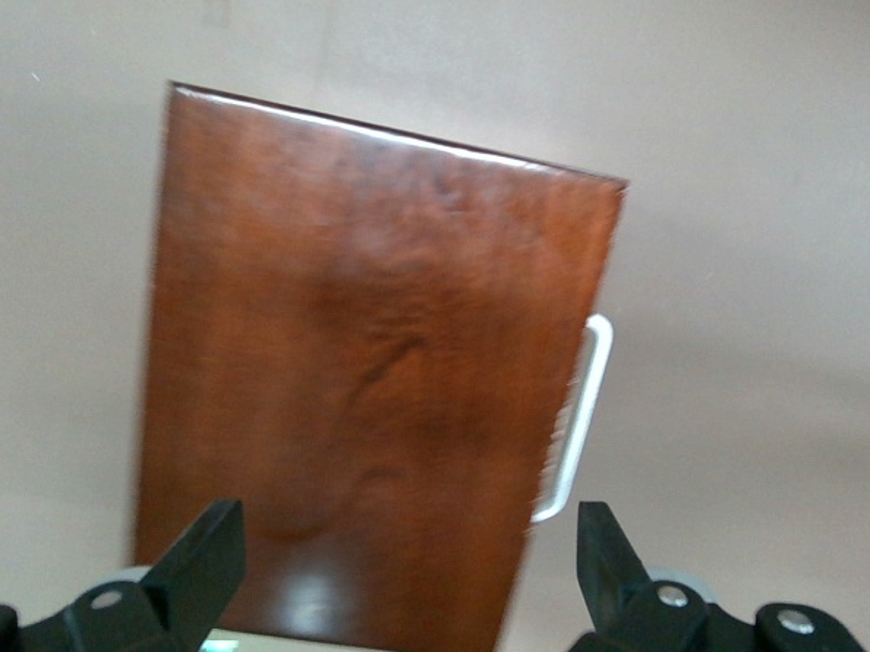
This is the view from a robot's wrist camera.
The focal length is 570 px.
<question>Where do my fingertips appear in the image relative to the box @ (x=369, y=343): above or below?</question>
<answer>below</answer>
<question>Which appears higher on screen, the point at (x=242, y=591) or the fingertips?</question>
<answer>the fingertips</answer>
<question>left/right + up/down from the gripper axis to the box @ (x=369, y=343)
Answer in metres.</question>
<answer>left by 0.037 metres, up by 0.025 metres</answer>
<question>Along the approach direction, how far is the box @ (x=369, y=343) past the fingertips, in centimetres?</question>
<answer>about 17.6 centimetres</answer>
